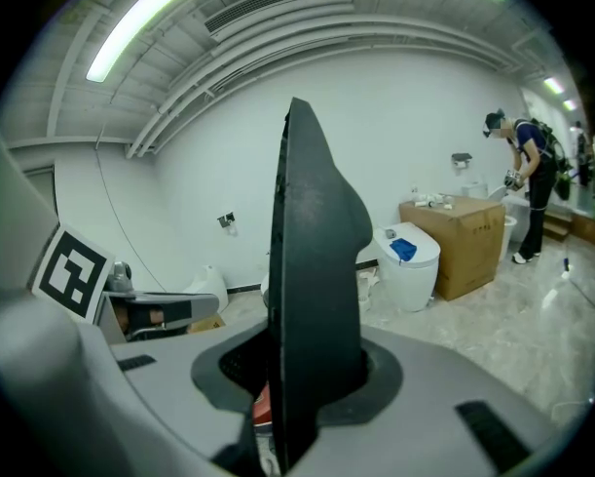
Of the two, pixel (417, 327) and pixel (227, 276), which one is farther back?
pixel (227, 276)
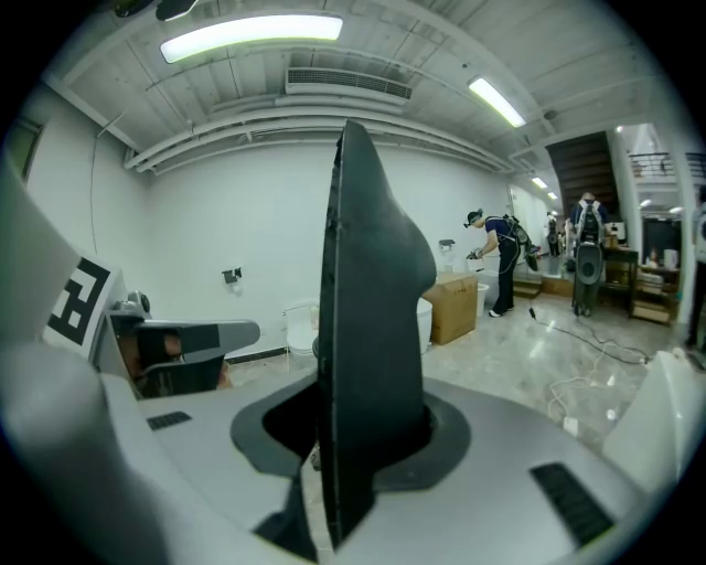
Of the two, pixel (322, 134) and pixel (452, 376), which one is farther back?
pixel (322, 134)
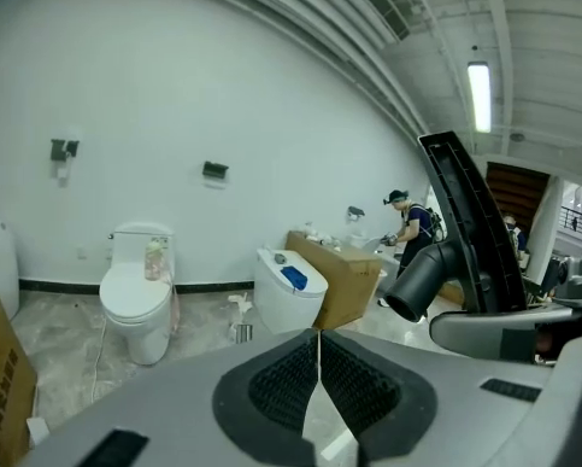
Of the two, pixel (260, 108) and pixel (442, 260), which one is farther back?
pixel (260, 108)
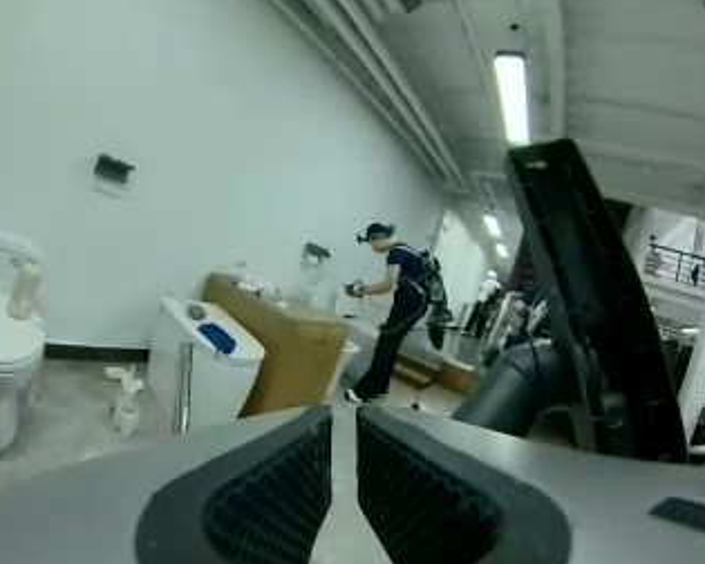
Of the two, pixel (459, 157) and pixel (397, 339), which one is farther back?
pixel (459, 157)
